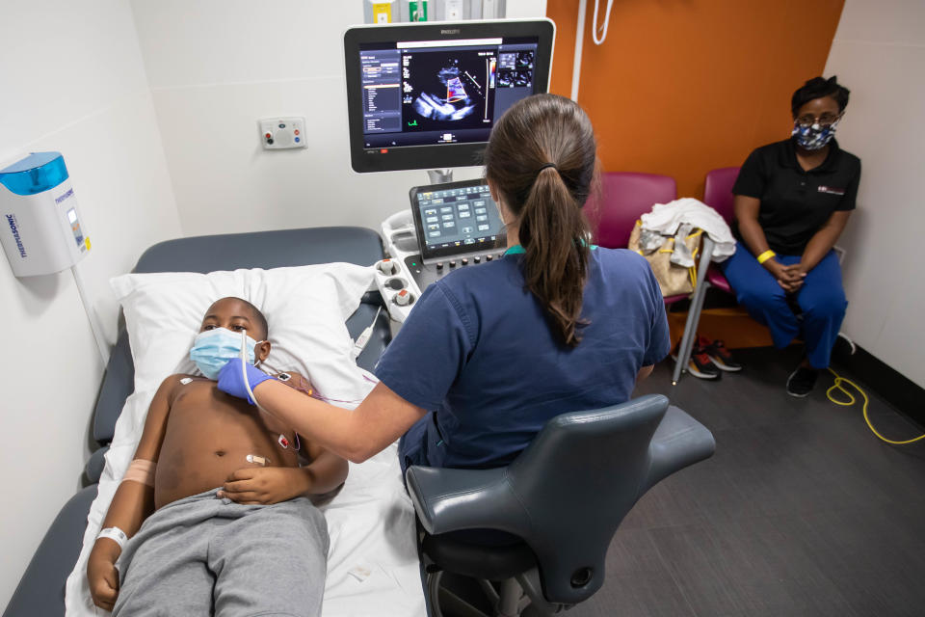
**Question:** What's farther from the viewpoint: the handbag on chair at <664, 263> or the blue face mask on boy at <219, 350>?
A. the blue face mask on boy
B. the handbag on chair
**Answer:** B

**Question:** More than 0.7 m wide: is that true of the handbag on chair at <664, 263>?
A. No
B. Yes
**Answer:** A

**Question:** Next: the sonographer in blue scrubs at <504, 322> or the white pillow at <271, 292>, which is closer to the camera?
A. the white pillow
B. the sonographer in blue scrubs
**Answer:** B

